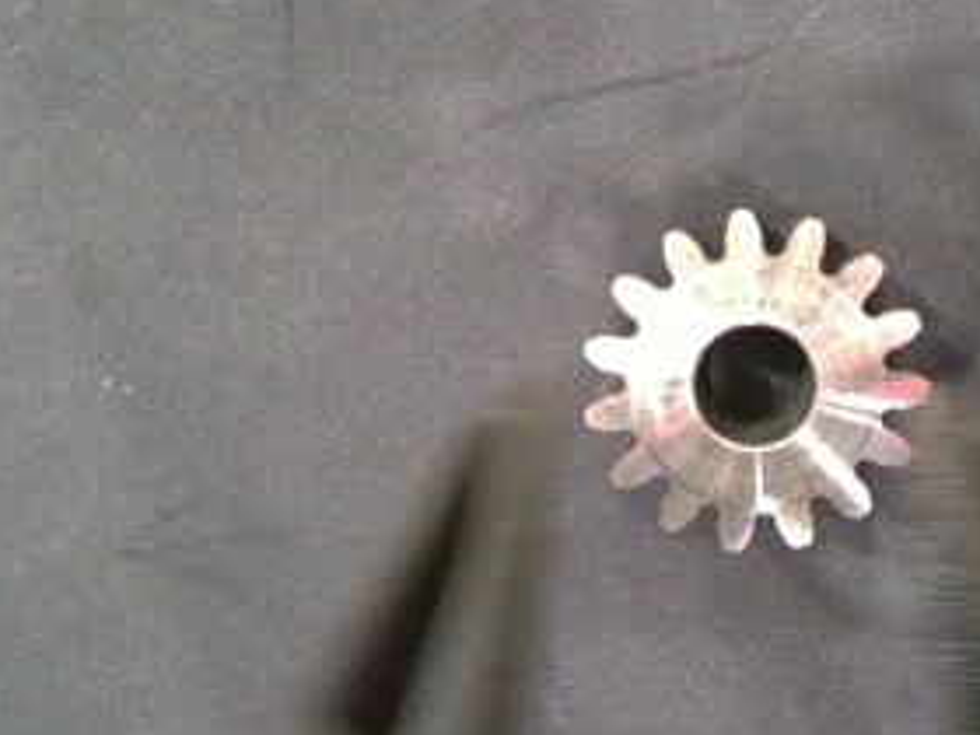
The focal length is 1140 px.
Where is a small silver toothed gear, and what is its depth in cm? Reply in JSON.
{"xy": [757, 379], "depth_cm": 15.0}
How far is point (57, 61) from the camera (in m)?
0.160
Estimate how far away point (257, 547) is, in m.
0.174
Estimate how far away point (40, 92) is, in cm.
16.1
